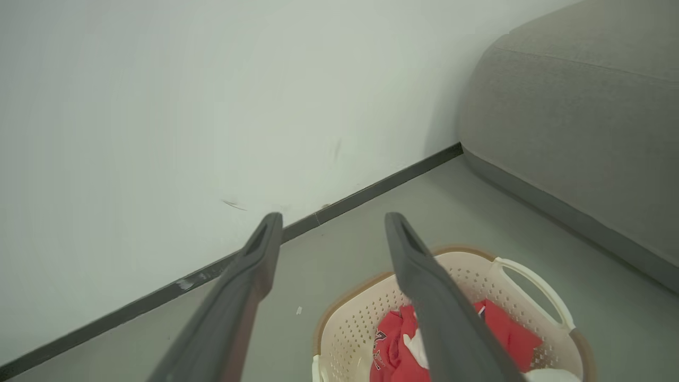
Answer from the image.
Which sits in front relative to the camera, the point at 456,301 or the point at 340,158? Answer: point at 456,301
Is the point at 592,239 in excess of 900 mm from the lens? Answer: No
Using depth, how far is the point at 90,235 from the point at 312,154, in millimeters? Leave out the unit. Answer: 432
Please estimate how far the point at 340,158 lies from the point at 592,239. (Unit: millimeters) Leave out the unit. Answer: 493
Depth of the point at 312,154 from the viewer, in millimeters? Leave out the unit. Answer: 543
